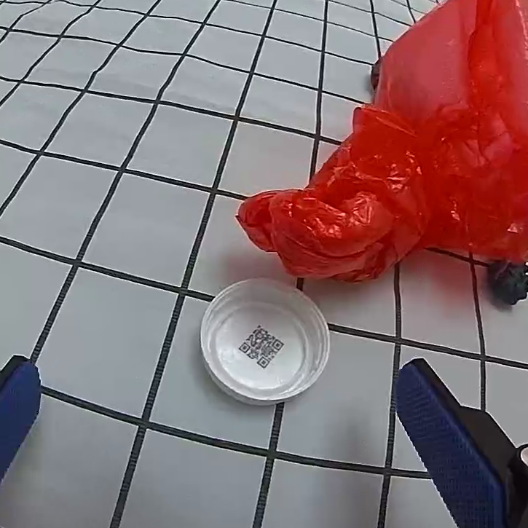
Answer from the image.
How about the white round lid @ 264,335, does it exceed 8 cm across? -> No.
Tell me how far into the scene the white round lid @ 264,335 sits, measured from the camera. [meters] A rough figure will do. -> 0.14 m.
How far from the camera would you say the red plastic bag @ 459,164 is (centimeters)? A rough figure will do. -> 13 cm.
